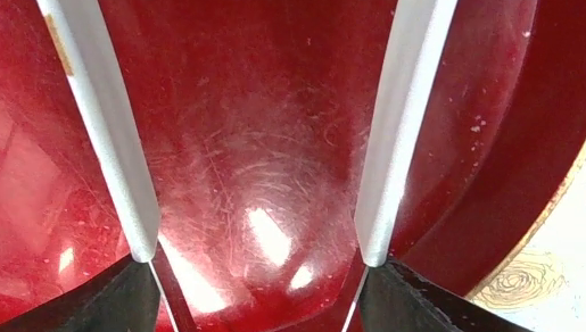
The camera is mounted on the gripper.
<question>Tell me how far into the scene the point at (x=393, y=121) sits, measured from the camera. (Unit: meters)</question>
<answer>0.113 m</answer>
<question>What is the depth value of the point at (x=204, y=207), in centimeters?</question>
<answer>16.4 cm</answer>
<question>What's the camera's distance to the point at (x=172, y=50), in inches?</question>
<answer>5.1 in</answer>
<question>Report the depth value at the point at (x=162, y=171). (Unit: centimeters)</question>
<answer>15.4 cm</answer>
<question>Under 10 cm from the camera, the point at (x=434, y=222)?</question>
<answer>no</answer>
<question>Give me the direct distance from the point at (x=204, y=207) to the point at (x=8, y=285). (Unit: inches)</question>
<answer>3.9 in</answer>
